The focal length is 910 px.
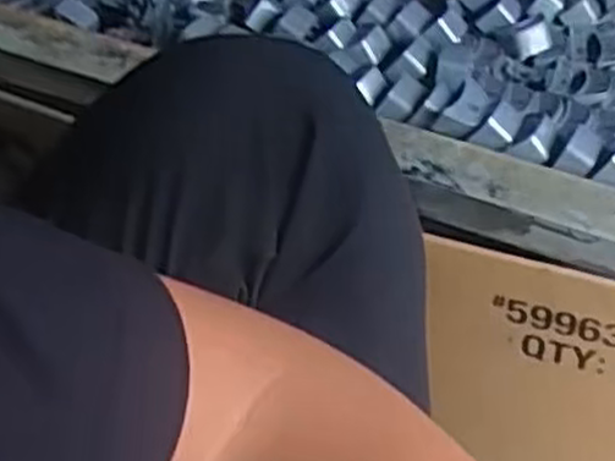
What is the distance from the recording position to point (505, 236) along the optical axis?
0.515 metres

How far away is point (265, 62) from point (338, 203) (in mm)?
66

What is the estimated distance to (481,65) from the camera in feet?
1.968

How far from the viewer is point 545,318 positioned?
53.6cm

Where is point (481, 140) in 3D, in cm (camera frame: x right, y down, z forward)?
(10.4, -5.4, 53.6)

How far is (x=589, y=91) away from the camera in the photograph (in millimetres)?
582

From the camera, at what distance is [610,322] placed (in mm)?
514

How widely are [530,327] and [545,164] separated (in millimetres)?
101

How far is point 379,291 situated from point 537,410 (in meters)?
0.300

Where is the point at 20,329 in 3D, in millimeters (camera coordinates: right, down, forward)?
(-65, 22, 237)

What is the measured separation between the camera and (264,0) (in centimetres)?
62.7

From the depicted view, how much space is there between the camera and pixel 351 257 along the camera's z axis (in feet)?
1.132

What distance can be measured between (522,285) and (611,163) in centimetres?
8.9

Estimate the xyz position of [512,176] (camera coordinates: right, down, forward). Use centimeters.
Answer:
(12.0, -3.1, 52.1)

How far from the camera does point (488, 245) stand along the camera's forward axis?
52.2 cm

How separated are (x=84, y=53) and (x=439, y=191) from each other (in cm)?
24.9

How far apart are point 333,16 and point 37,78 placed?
0.192m

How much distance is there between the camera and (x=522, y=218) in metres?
0.502
